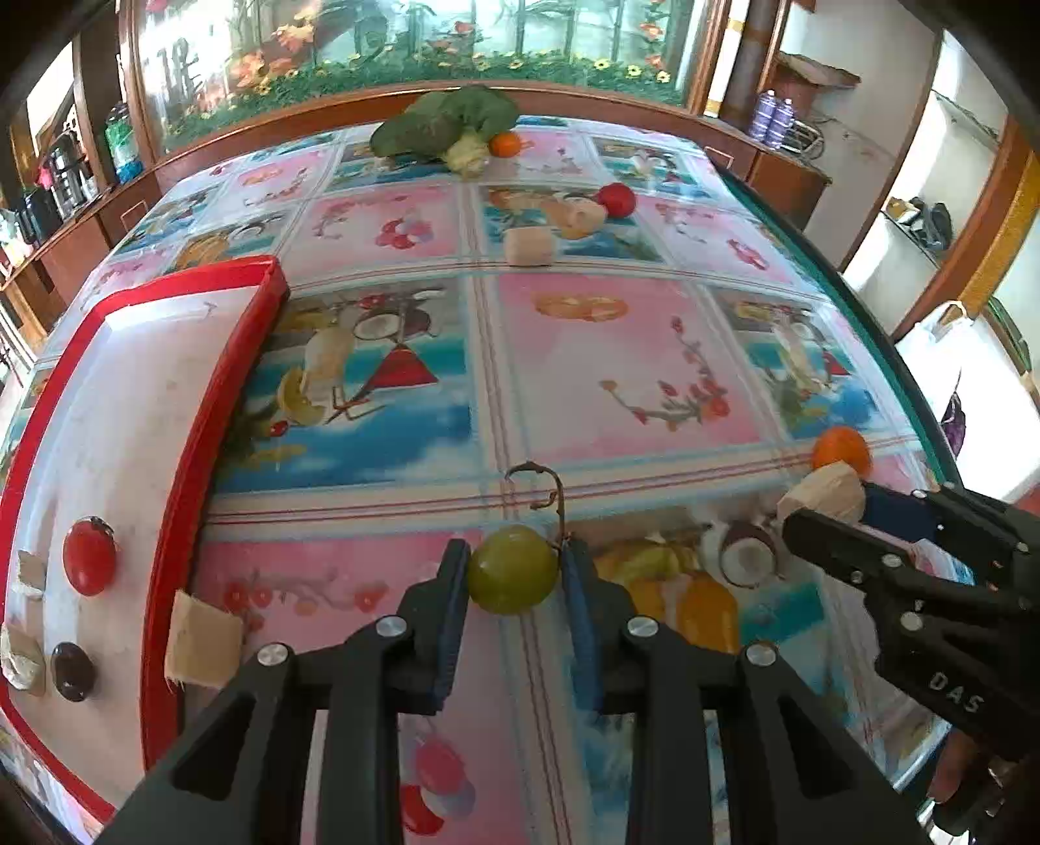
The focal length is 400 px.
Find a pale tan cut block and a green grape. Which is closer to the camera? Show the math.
Pale tan cut block: pixel (528, 244), depth: about 20.6 cm
Green grape: pixel (514, 567), depth: about 10.4 cm
Comparison: 10.4 < 20.6
Closer: green grape
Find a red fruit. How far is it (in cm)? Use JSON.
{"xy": [615, 197], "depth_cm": 25.8}
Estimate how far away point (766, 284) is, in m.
0.255
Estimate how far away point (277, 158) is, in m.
0.324
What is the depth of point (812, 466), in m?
0.164
